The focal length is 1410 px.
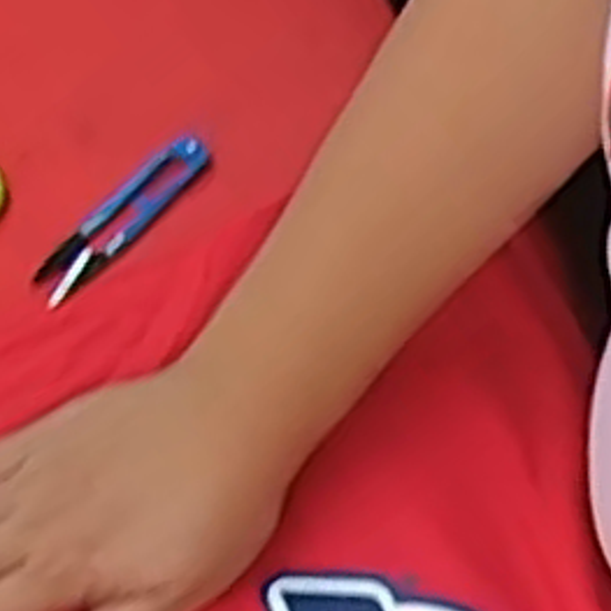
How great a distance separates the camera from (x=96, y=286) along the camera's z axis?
62.3cm

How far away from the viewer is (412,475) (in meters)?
0.55

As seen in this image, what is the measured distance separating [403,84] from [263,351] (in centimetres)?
10.7

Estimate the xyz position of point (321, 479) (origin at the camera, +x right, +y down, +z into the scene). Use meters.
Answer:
(0.006, 0.068, 0.548)

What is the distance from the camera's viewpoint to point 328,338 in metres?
0.51

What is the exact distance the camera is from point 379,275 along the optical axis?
0.50m

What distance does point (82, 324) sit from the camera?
604 mm

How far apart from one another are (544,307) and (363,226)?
9.1 cm

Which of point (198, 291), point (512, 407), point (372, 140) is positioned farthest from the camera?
point (198, 291)

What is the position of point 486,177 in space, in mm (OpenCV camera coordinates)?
(63, -44, 492)

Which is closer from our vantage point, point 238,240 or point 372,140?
point 372,140

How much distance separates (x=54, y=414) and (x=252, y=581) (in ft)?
0.34

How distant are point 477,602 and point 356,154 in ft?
0.57

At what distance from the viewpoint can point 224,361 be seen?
0.52 m

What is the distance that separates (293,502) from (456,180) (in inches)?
5.66

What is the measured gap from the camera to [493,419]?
544mm

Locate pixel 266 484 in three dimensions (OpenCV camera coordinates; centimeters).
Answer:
(-1.5, 6.6, 52.0)

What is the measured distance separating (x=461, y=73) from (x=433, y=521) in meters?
0.17

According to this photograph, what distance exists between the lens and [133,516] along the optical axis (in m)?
0.52

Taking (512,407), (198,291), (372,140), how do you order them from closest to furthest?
1. (372,140)
2. (512,407)
3. (198,291)

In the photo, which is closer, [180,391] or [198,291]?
[180,391]

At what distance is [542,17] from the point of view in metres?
0.47
